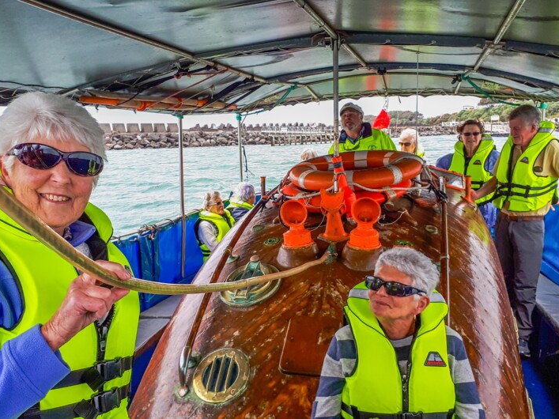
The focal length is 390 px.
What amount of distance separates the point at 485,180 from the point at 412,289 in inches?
173

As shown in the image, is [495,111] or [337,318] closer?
[337,318]

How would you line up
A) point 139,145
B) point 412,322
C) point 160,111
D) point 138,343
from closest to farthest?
point 412,322 < point 138,343 < point 160,111 < point 139,145

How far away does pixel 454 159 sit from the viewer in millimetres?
5603

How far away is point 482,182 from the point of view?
5.29 meters

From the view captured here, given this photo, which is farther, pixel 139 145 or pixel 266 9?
pixel 139 145

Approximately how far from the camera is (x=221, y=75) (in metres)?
4.26

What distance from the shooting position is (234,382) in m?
1.68

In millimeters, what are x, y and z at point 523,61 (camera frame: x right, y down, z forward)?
(2212, -1344, 3632)

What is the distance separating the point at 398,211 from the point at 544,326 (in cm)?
246

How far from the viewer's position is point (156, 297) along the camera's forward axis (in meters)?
5.07

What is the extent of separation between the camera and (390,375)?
1.52 metres

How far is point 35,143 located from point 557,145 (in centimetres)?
409

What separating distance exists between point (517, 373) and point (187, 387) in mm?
1633

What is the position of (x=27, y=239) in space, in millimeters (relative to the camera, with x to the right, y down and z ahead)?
(-683, 80, 1044)

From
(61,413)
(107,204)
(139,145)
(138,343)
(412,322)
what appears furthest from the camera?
(139,145)

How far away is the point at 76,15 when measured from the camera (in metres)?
1.95

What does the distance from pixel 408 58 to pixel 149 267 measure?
13.1 ft

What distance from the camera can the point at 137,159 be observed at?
30.1 meters

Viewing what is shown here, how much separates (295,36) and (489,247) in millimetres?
2293

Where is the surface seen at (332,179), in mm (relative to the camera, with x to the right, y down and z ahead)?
(349, -196, 2613)

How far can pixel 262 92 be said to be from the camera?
5.69 m

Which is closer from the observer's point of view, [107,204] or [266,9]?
[266,9]
